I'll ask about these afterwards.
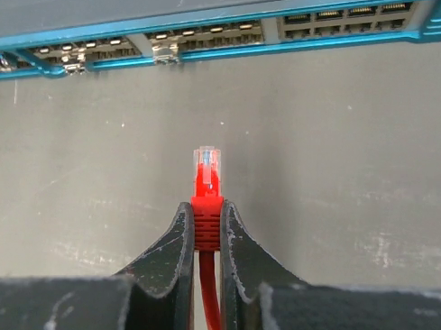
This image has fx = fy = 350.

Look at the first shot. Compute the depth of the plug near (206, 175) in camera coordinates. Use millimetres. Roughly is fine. Its depth is about 143 millimeters.
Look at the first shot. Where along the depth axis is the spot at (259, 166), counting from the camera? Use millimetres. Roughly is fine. That's 179 millimeters.
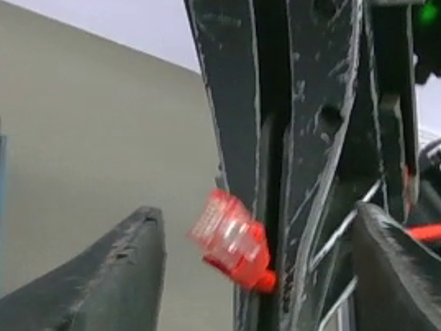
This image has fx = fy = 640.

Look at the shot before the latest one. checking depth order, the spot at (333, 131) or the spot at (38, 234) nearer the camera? The spot at (333, 131), I think.
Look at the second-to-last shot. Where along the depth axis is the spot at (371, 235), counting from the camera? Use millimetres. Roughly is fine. Around 162 millimeters.
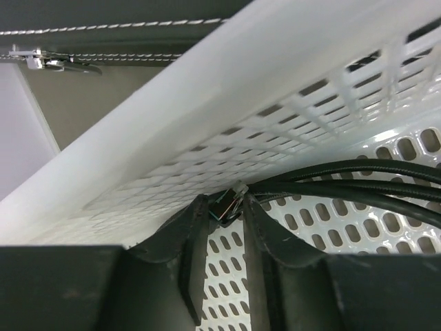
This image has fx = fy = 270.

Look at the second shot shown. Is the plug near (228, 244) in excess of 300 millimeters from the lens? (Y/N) N
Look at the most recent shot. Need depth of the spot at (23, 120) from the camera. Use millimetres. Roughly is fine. About 285 millimeters from the camera.
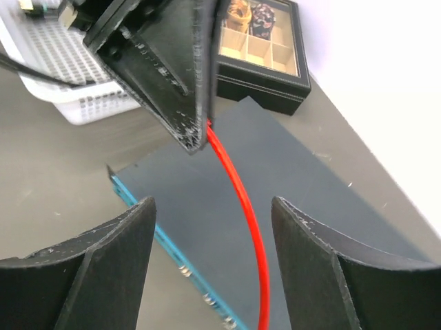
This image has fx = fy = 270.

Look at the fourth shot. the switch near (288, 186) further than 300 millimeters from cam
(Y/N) Y
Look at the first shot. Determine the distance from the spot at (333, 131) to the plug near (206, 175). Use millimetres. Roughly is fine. It comes to 72 millimeters.
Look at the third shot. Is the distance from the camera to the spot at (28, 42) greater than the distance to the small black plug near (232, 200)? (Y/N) N
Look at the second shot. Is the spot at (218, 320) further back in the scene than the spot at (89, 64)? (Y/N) N
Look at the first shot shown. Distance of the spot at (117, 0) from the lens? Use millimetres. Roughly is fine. It's about 165 millimeters away.
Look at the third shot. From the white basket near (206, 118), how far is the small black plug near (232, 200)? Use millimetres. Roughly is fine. Estimated: 95 millimeters.
